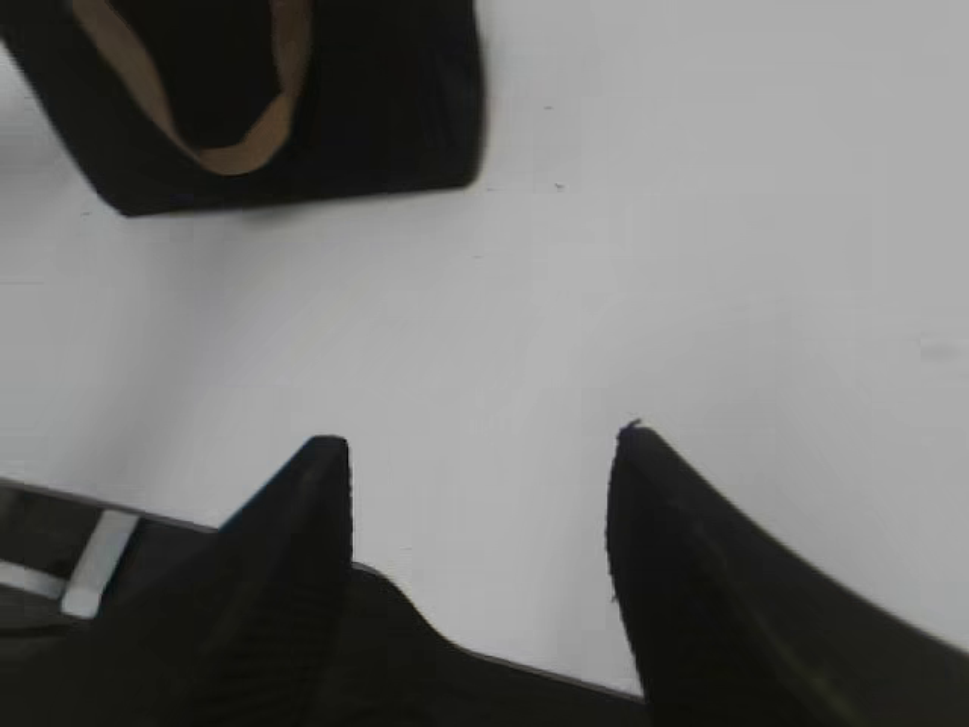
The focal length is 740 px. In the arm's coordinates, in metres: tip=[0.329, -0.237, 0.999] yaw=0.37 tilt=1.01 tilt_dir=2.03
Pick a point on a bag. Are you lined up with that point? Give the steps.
Bag: pixel (380, 91)
Going straight down, the gripper lands at: (557, 698)
Offset right in the image ≈ -0.071 m
Offset up in the image ≈ 0.297 m
Image right, in the arm's axes = (cos(yaw), sin(yaw)) = (cos(0.37), sin(0.37)) = (0.932, 0.362)
Image up, in the arm's axes = (-sin(yaw), cos(yaw)) = (-0.362, 0.932)
Move = offset right × image right + offset up × image up = -0.071 × (0.932, 0.362) + 0.297 × (-0.362, 0.932) = (-0.174, 0.251) m
Target = tip + move = (0.329, -0.237) + (-0.174, 0.251) = (0.155, 0.014) m
Distance to move = √((-0.174)² + 0.251²) = 0.305 m
Lined up (within 0.02 m)? 0.305 ≥ 0.02, so no
